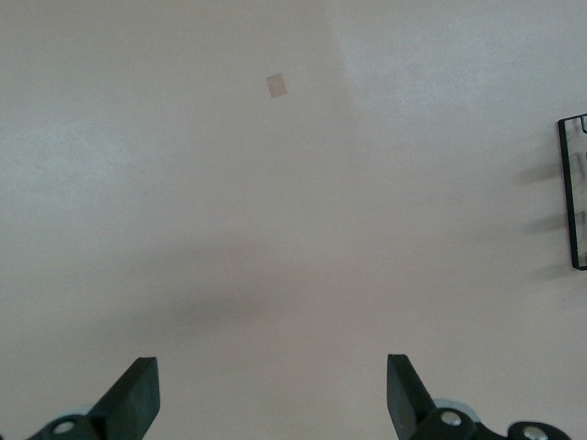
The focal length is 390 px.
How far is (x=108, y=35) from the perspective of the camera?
542 millimetres

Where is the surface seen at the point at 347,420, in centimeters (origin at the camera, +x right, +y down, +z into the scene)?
(8.8, 32.5, 62.7)

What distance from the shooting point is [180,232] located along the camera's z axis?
58.6 centimetres

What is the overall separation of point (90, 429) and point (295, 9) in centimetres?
54.8

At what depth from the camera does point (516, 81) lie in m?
0.529

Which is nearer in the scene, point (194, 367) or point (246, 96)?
point (246, 96)

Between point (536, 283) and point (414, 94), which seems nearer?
point (414, 94)

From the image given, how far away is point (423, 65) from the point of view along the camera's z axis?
531 millimetres

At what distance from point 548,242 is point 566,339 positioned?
0.522 ft

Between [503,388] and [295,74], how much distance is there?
1.899 feet

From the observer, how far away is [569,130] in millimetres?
536

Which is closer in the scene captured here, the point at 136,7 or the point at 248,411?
the point at 136,7

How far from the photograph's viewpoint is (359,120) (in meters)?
0.548

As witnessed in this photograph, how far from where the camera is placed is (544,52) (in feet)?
1.709

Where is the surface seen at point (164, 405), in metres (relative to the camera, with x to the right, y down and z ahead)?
(-0.211, 0.303, 0.636)

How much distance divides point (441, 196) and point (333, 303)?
0.743 feet

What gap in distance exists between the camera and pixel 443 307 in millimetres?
588

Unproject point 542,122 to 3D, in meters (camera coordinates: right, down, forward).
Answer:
(0.352, -0.138, 0.536)

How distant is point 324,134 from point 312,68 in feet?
0.303

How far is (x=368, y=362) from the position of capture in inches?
23.95

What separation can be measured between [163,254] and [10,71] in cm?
34.0
